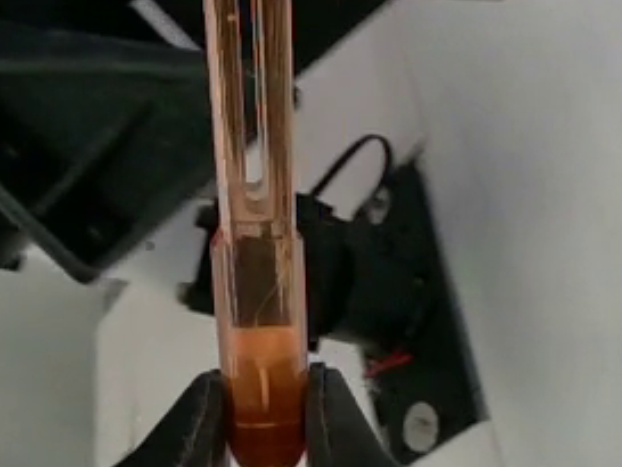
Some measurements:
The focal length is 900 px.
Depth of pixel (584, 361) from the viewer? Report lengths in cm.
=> Looks like 45.1 cm.
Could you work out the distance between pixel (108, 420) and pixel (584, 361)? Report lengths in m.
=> 0.677 m
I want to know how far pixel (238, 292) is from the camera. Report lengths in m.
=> Close to 0.133 m.
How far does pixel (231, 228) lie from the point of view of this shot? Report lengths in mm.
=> 132 mm from the camera.
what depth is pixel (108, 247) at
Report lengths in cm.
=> Roughly 23.3 cm from the viewpoint.
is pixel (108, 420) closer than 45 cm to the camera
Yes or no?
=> No.
